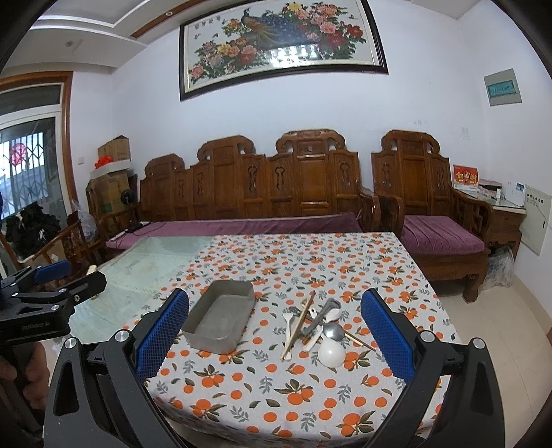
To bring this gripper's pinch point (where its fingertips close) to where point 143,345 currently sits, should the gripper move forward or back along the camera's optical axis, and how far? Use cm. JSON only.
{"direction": "back", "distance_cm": 6.3}

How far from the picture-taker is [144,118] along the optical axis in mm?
1716

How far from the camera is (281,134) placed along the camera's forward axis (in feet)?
5.026

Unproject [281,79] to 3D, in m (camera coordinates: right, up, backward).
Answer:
(0.053, 1.213, -1.365)

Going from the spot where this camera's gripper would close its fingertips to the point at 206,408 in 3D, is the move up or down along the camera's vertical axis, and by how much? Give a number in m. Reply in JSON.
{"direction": "down", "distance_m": 0.270}

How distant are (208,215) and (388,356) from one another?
1.803 m

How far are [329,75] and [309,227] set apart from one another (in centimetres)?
120.7

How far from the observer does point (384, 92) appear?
3.989ft

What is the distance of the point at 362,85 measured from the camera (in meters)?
1.245

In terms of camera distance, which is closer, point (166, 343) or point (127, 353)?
point (127, 353)

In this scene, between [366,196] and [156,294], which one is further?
[366,196]

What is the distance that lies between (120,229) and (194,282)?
1.615 m

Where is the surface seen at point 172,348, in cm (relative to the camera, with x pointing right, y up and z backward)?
(-23.4, -26.6, -39.2)

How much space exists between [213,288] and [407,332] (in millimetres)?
549

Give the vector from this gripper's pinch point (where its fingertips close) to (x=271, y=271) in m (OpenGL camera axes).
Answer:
(-0.012, -0.091, -0.561)

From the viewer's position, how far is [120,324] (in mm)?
457

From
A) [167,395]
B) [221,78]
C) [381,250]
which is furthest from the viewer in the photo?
[221,78]

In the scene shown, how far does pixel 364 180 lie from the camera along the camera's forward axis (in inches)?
59.01

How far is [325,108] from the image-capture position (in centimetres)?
138.2

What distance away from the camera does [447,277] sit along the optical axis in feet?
2.866

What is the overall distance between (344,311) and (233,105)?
171.1 cm

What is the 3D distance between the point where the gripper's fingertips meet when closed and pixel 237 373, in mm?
323

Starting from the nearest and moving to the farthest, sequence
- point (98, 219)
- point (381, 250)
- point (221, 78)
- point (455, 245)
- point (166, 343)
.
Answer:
1. point (166, 343)
2. point (381, 250)
3. point (455, 245)
4. point (221, 78)
5. point (98, 219)

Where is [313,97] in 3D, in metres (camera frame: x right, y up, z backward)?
(0.297, 1.038, -1.370)

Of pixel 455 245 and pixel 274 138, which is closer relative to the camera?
pixel 455 245

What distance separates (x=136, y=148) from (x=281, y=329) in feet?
7.876

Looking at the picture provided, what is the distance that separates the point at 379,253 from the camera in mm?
713
